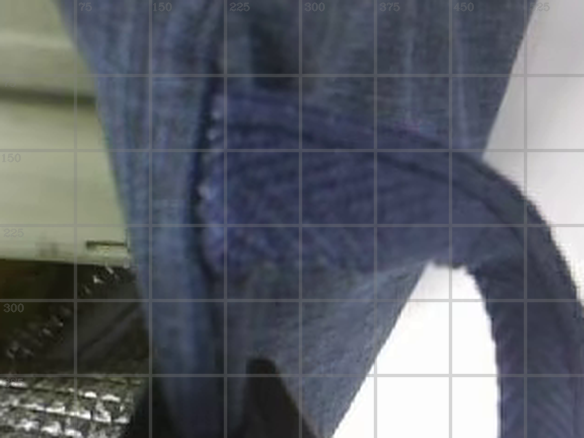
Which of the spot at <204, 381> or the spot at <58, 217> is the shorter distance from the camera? That's the spot at <204, 381>.
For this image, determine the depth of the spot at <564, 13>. 24.7 cm.
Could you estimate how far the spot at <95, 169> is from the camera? Depth: 17.2 cm.
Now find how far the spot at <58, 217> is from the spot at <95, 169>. The distance is about 1.2 cm.
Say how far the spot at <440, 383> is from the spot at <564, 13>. Straight line: 10.4 cm.
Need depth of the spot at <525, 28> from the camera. 24.7 cm from the camera.
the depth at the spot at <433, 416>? It's roughly 25.5 cm from the lens.
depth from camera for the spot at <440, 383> Looks like 25.5 cm.
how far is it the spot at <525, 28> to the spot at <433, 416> I get 10.8 cm.
